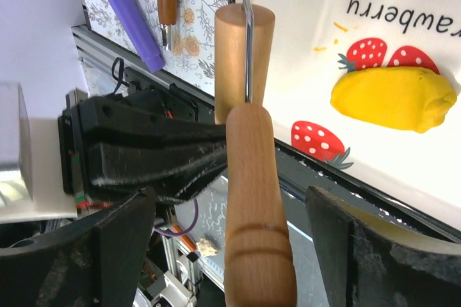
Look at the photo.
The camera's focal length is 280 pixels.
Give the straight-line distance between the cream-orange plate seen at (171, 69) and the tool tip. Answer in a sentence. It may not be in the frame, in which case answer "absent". absent
Locate a handle and estimate the distance from the camera (cm). It may not be in the frame, in which case answer "absent". (255, 211), 12.2 centimeters
